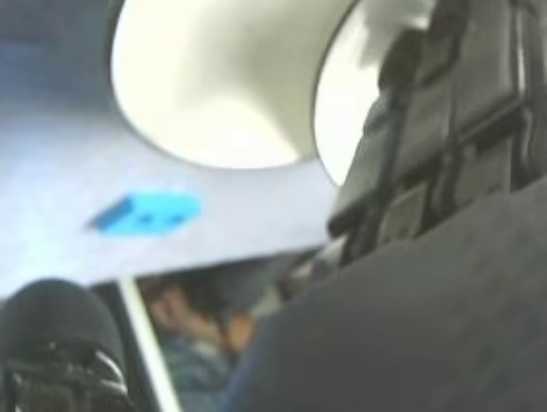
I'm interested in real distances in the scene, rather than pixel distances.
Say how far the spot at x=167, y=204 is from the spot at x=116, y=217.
2.3 cm
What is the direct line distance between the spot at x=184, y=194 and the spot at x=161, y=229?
2.2 cm
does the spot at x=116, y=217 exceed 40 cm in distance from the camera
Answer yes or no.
No
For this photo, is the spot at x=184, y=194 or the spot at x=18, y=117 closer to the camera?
The spot at x=18, y=117
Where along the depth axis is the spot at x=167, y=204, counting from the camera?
30.5 cm
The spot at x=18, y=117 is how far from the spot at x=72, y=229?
10.5 cm
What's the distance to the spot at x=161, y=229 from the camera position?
32.2 cm
